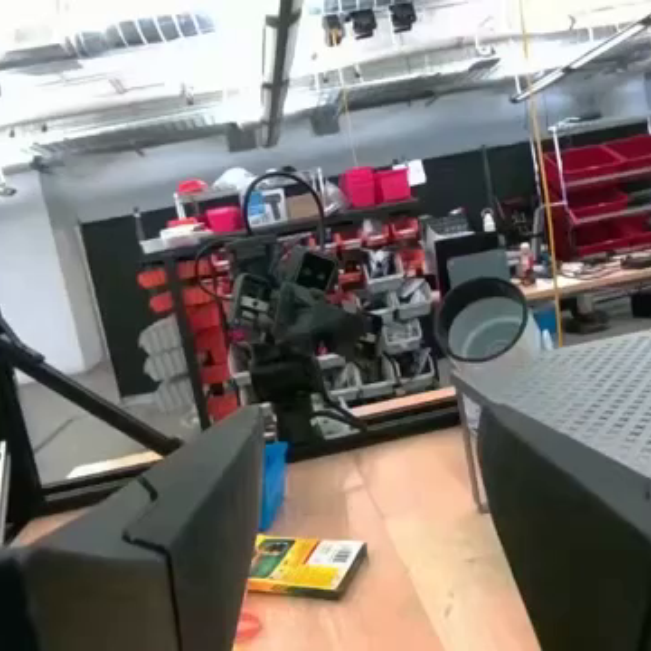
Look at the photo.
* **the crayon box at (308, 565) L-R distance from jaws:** 15 mm left
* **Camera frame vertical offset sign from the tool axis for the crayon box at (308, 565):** down
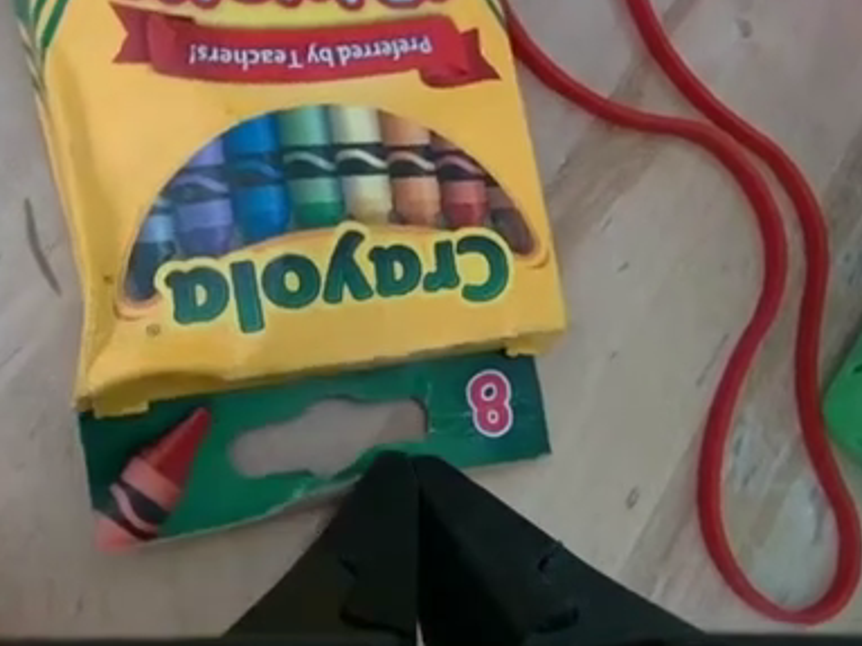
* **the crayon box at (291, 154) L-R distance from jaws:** 17 mm left
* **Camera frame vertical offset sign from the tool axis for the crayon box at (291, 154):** up
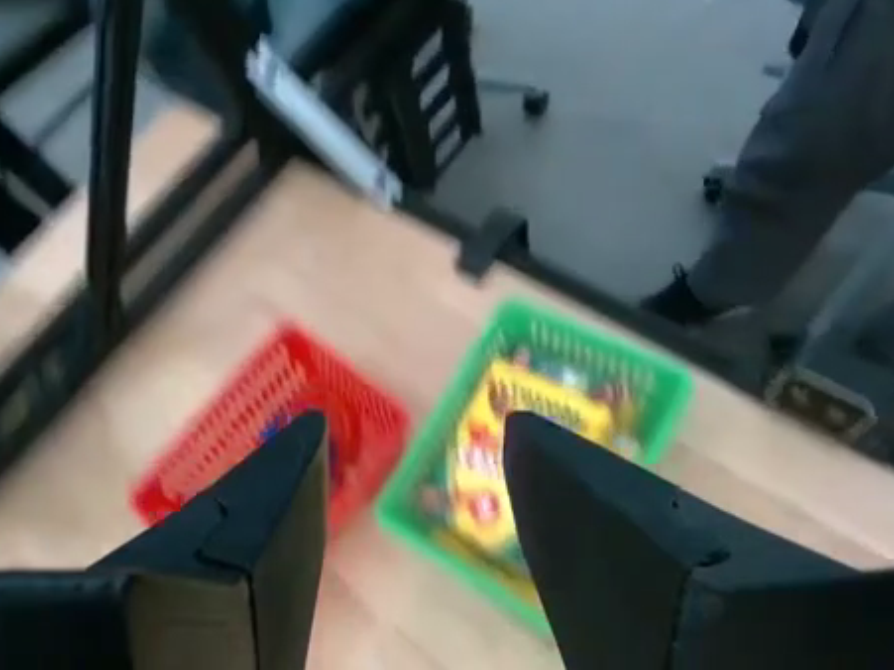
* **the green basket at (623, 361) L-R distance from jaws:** 132 mm right
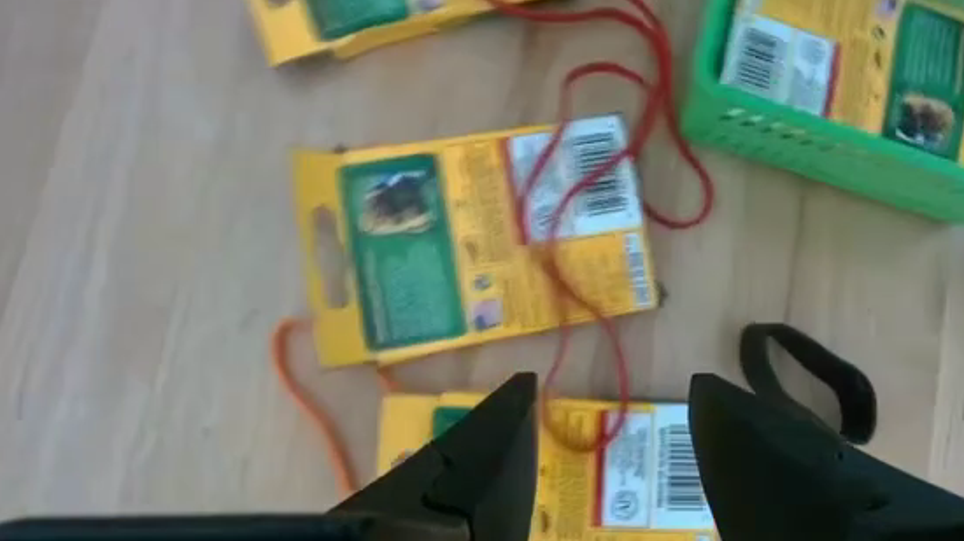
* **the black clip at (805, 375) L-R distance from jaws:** 79 mm right
